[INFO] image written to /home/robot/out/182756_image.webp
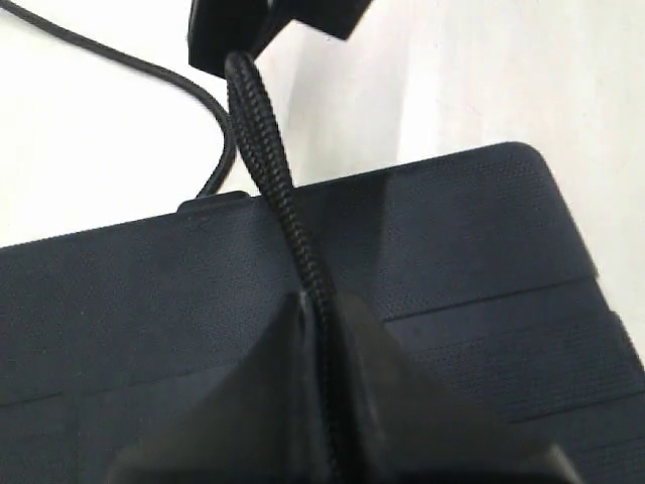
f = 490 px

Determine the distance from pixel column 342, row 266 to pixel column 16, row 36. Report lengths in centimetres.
29.3cm

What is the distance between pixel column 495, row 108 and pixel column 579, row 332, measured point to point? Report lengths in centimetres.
14.5cm

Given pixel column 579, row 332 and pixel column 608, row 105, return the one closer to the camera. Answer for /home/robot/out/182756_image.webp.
pixel column 579, row 332

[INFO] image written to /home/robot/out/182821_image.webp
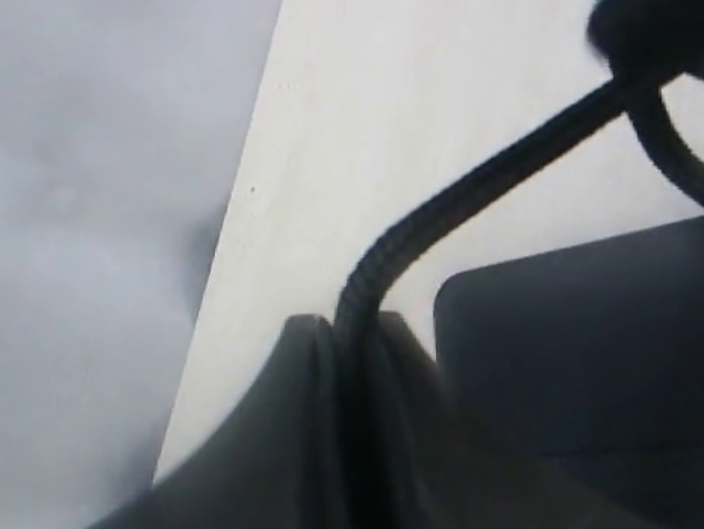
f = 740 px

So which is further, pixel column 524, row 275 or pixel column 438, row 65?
pixel column 438, row 65

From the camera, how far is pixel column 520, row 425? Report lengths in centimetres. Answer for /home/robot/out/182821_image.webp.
23.0cm

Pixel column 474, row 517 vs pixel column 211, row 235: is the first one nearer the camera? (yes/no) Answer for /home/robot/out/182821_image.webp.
yes

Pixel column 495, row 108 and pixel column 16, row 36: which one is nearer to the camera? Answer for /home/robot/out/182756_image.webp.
pixel column 495, row 108

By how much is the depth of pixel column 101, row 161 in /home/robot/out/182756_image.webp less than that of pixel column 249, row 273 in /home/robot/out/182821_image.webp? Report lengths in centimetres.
15.5cm

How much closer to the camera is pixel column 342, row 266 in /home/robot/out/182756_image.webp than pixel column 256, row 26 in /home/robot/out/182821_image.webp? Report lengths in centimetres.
29.6cm

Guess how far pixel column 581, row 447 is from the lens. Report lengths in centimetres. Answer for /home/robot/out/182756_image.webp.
14.9cm

